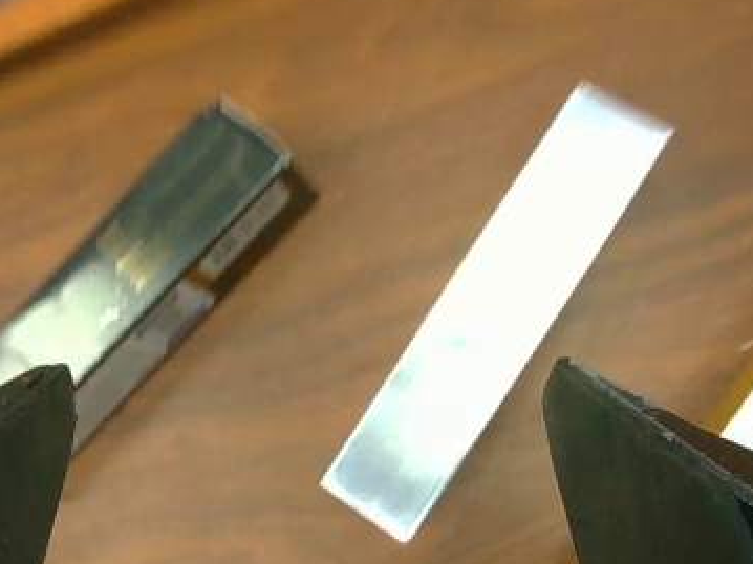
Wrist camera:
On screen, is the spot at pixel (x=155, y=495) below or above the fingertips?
Below.
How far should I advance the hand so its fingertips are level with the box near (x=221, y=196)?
138mm.
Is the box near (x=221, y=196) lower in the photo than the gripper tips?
No.
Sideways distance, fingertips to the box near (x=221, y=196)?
33mm to the left.
